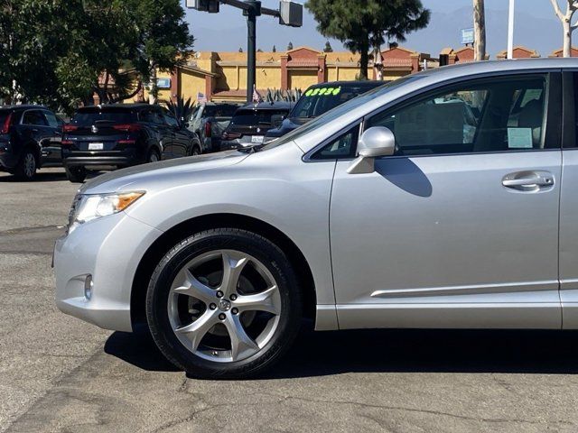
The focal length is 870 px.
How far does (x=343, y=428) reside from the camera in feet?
13.8

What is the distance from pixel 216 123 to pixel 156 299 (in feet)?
72.3

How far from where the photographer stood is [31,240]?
393 inches

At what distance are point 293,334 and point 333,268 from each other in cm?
45

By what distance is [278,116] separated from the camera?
1619 centimetres

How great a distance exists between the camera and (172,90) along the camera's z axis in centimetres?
5753

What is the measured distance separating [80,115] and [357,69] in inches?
1559

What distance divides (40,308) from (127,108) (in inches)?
462

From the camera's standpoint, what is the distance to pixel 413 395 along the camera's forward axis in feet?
15.5

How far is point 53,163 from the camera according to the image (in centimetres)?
1925

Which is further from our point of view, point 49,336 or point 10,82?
point 10,82

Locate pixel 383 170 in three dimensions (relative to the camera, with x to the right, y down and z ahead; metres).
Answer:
(0.51, -0.25, 4.77)

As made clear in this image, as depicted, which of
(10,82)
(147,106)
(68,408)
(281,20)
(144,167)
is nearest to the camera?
(68,408)

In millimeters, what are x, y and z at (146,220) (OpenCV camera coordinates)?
(-775, 22, 4758)

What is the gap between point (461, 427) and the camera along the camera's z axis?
4254 mm

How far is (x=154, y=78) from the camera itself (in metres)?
43.5

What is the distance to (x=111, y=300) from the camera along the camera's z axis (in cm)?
480

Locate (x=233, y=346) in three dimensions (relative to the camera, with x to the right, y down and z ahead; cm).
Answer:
(-31, 72, 483)

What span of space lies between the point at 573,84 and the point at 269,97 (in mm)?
25574

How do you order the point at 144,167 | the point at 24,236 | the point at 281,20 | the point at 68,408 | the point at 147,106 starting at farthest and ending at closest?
the point at 281,20 → the point at 147,106 → the point at 24,236 → the point at 144,167 → the point at 68,408

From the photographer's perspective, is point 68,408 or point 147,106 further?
point 147,106

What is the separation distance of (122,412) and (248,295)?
927 mm

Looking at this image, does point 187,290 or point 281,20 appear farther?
point 281,20
